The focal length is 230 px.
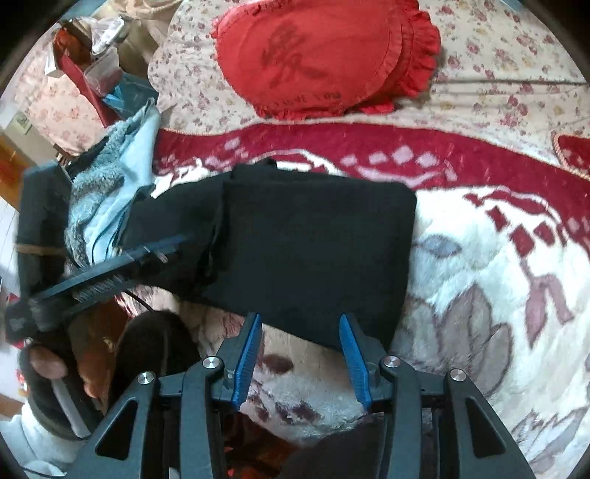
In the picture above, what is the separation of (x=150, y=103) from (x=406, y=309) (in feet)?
2.67

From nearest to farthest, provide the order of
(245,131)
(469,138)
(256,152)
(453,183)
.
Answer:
(453,183), (469,138), (256,152), (245,131)

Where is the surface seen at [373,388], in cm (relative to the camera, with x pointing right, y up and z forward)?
(2.7, -4.5, 6.8)

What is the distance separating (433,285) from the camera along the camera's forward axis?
136mm

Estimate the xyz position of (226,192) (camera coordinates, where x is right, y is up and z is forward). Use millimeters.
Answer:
(-62, 61, 188)

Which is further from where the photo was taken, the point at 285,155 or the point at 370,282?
the point at 285,155

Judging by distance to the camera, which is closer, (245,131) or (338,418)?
(338,418)

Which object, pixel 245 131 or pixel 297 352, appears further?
pixel 245 131

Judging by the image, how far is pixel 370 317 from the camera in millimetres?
131

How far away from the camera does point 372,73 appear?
0.25 meters

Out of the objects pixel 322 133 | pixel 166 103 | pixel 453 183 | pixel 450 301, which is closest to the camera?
pixel 450 301

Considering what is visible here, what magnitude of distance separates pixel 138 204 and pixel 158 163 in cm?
23.8

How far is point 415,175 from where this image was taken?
7.12 inches

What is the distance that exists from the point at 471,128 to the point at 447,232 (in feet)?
0.86

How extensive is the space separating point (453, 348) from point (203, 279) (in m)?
0.20

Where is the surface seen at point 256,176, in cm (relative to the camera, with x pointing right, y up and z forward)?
(-3.7, 7.8, 19.6)

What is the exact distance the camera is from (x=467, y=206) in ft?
0.48

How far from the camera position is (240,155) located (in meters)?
0.31

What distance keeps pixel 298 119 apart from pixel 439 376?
444 mm

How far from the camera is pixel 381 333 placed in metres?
0.13

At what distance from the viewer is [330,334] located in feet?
0.45

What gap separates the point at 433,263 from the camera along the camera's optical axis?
14.3cm
